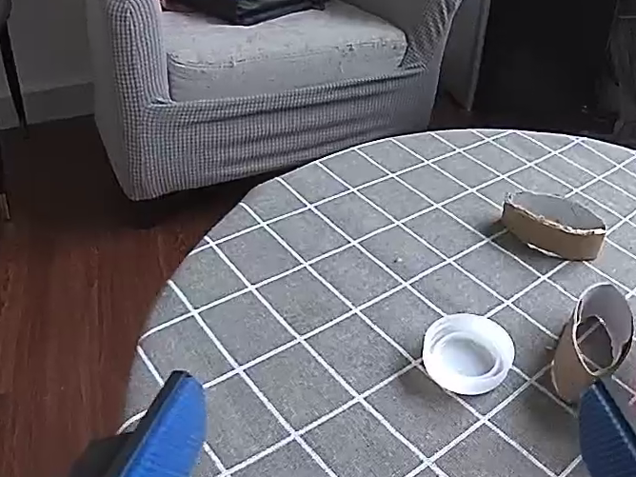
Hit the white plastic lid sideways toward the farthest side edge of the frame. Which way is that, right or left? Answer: left
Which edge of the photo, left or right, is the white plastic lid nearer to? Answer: right
